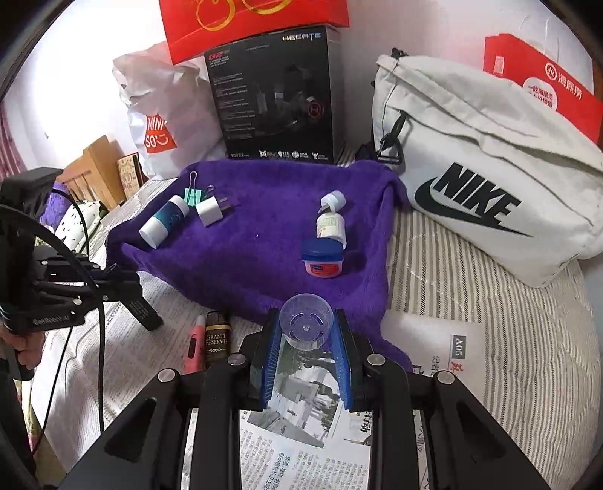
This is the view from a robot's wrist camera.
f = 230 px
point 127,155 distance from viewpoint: 63.0 cm
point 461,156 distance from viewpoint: 17.7 cm
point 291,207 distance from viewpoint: 28.9 cm
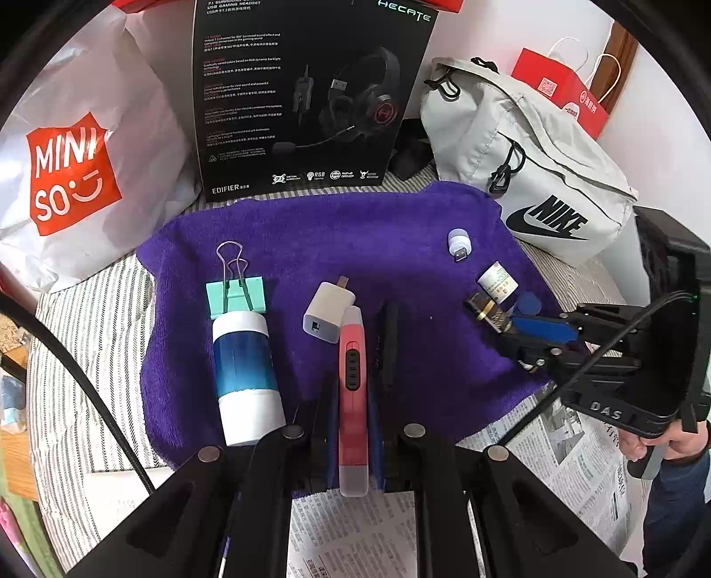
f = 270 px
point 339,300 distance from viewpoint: 17.6 cm
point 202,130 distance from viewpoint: 17.4 cm
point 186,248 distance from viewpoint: 17.9 cm
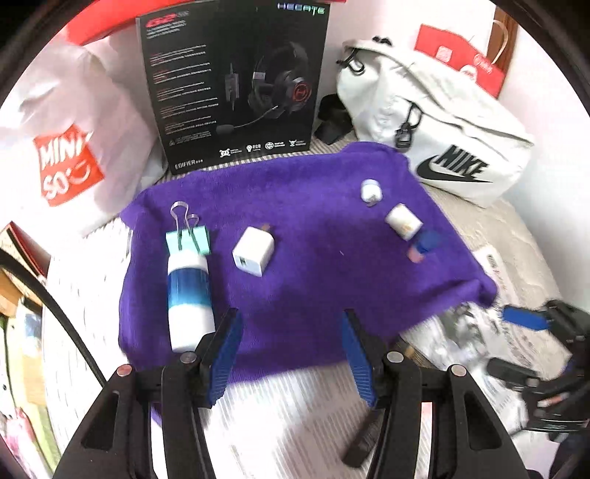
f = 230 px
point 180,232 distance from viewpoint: 19.5 cm
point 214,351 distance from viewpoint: 8.0 cm
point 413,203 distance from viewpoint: 25.3 cm
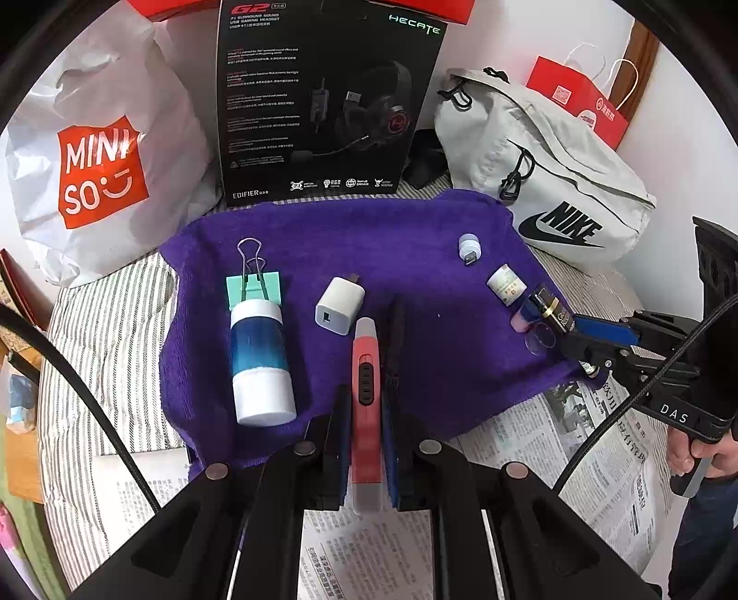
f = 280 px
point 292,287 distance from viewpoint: 22.3 cm
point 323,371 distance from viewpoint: 19.0 cm
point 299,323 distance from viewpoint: 20.6 cm
